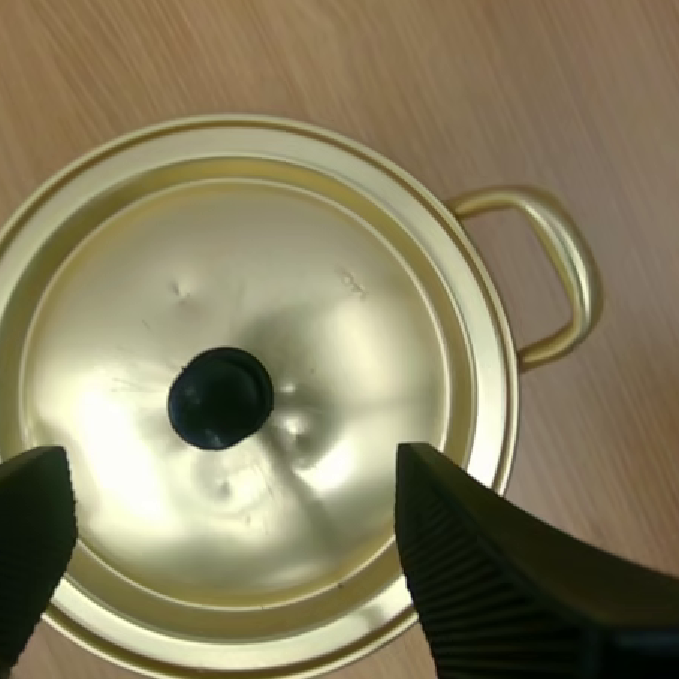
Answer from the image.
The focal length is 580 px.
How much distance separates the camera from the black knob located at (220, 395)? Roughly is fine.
Around 15 centimetres
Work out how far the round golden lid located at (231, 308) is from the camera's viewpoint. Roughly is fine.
Around 18 centimetres
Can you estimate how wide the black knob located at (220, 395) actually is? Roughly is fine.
Around 3 centimetres
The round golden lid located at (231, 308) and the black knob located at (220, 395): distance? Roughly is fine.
Around 4 centimetres
